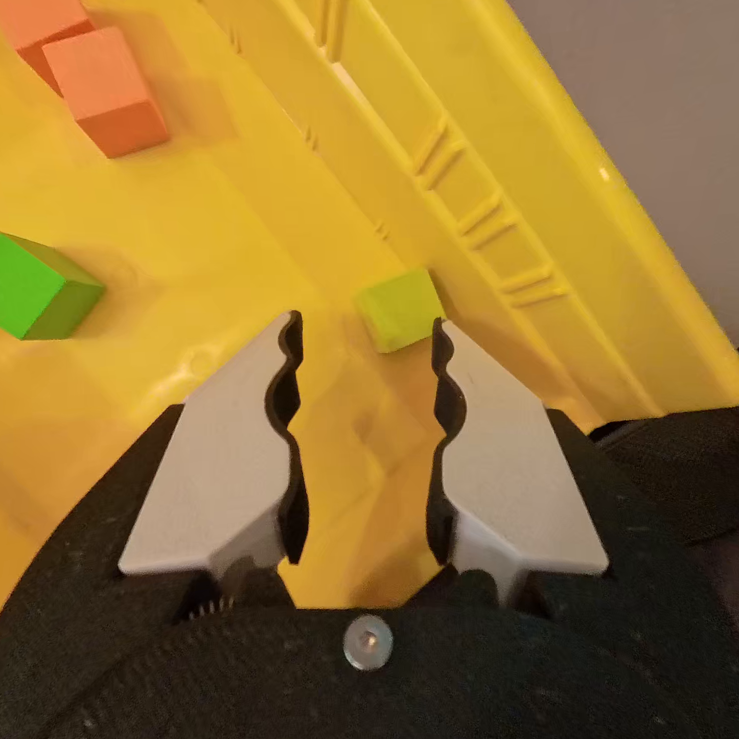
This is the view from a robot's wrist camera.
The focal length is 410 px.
**For the log: distance between the surface at column 338, row 71 and the surface at column 525, row 632?
A) 14 cm
B) 24 cm**
A

**What's the depth to the surface at column 105, row 8?
A) 16 cm
B) 56 cm
C) 30 cm**
A

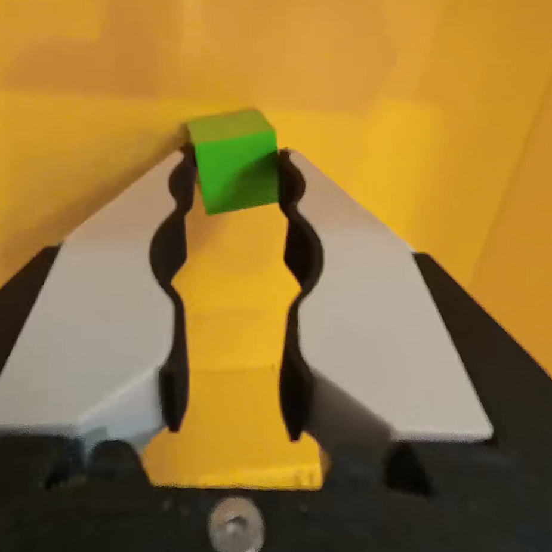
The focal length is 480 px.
**For the log: distance between the surface at column 19, row 381 and the surface at column 516, row 426?
A) 11 cm
B) 7 cm
C) 17 cm**
B

**What's the depth to the surface at column 516, row 426?
A) 4 cm
B) 7 cm**
B

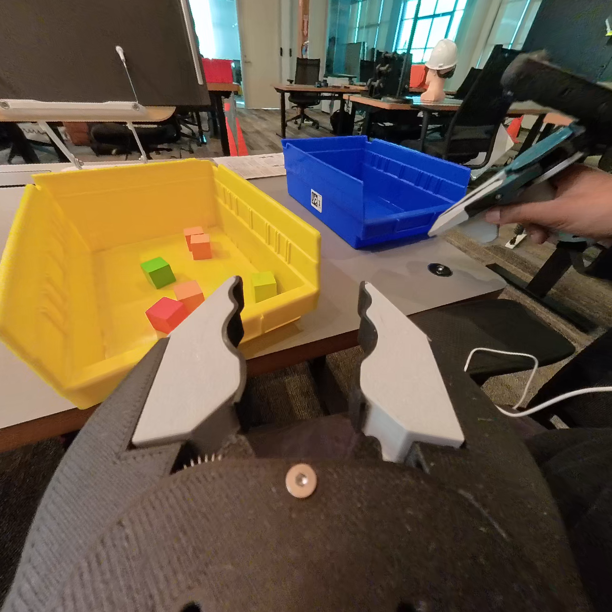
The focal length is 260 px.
**For the log: distance between the surface at column 447, row 125 and the surface at column 569, row 222?
A) 165 cm
B) 112 cm
C) 244 cm**
C

**What's the depth to the surface at column 588, row 81?
A) 40 cm
B) 75 cm
C) 11 cm
D) 21 cm**
D

